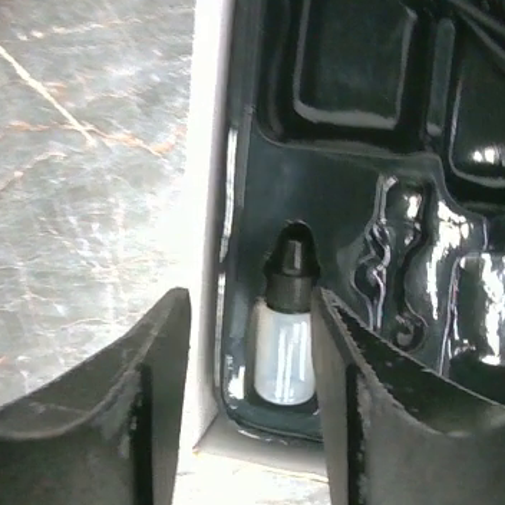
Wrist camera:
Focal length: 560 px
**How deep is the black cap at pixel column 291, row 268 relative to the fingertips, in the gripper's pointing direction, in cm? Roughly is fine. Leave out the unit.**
2

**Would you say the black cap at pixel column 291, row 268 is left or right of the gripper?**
right

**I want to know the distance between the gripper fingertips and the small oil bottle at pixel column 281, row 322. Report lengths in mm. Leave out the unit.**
32

